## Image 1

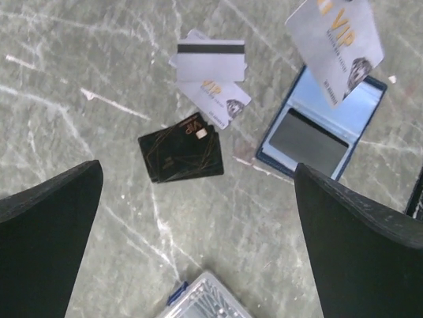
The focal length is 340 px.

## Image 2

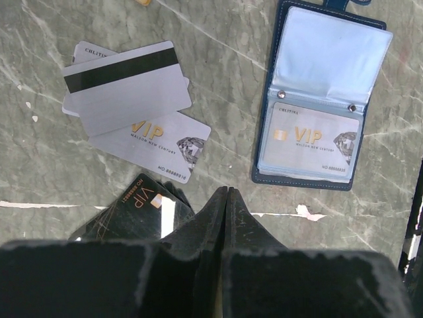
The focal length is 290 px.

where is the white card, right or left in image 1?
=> right
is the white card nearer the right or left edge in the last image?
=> left
